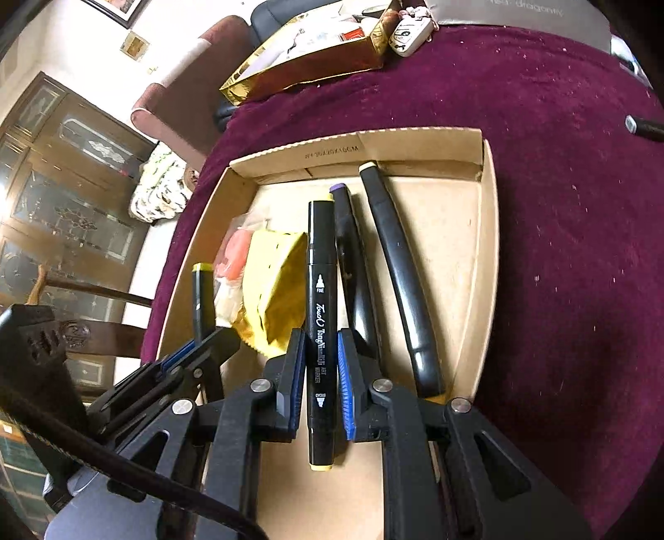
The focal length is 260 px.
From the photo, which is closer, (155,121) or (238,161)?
(238,161)

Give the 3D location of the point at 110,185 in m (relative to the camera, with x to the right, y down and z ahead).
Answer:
(-2.336, -0.977, 2.032)

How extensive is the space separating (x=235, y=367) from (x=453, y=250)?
163mm

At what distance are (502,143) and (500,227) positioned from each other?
67 mm

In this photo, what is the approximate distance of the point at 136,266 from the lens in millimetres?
2367

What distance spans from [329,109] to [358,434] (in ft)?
0.848

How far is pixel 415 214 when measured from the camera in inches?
5.53

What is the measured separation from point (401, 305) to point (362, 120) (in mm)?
164

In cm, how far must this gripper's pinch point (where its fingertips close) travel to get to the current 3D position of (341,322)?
1.8

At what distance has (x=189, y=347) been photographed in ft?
0.485

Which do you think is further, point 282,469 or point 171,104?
point 171,104

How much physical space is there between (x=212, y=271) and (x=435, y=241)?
0.136m

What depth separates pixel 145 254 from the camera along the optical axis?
89.60 inches

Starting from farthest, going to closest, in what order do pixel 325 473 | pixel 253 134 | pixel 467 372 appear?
pixel 253 134, pixel 325 473, pixel 467 372

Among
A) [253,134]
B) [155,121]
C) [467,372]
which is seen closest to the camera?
[467,372]

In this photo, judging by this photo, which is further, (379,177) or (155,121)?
(155,121)

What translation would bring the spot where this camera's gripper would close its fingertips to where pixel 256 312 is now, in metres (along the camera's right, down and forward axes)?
(-0.036, -0.015, 0.010)

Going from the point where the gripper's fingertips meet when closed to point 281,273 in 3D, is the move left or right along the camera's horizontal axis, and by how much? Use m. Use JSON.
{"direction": "left", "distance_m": 0.021}

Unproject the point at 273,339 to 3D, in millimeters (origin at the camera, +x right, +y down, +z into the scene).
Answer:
(-25, 36, 135)

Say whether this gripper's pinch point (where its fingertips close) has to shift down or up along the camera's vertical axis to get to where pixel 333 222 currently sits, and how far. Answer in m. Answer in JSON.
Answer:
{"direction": "up", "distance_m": 0.062}

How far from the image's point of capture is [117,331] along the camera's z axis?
23.61 inches

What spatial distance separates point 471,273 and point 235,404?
4.75 inches

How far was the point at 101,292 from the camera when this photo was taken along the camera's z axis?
636mm

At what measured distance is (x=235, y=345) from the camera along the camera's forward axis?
153 millimetres

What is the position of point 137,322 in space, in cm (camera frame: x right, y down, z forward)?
(-168.9, 45.4, 191.0)

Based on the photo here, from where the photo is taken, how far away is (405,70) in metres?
0.185

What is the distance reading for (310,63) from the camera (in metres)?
0.214
